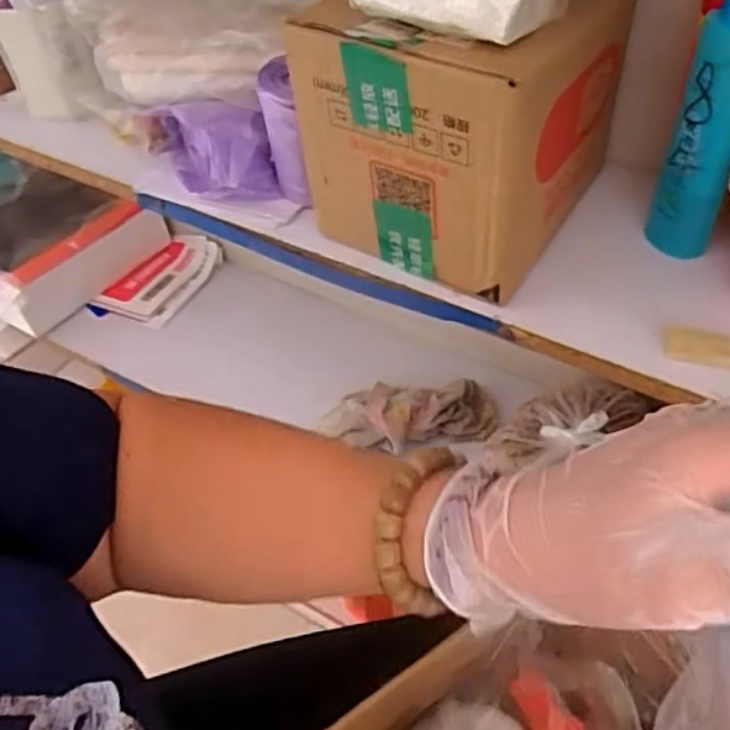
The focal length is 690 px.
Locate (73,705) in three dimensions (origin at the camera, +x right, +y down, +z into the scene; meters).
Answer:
(-0.083, 0.099, 0.239)

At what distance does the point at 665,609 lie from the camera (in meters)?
0.196

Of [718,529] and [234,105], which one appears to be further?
[234,105]

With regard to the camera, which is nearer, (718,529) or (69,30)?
(718,529)

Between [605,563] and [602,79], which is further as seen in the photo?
[602,79]

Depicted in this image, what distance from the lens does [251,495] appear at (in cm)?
29.7

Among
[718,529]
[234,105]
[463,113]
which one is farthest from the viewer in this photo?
[234,105]

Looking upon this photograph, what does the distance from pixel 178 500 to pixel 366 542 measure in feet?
0.258

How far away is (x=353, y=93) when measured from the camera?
396mm

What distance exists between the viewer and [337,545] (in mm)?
288

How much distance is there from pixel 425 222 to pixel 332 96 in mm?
97

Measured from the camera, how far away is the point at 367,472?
276 mm

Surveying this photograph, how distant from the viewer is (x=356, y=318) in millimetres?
927

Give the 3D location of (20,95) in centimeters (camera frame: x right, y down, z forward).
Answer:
(-30.3, -24.7, 65.0)

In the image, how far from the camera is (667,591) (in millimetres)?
195

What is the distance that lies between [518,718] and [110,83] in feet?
1.781

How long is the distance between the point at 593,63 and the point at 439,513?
316 millimetres

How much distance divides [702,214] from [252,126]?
338mm

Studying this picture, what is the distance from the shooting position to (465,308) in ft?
1.511

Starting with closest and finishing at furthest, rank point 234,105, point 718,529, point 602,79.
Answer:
point 718,529
point 602,79
point 234,105

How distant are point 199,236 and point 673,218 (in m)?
0.738

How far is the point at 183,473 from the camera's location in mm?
306

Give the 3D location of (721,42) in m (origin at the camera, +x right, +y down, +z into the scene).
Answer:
(0.212, -0.191, 0.361)
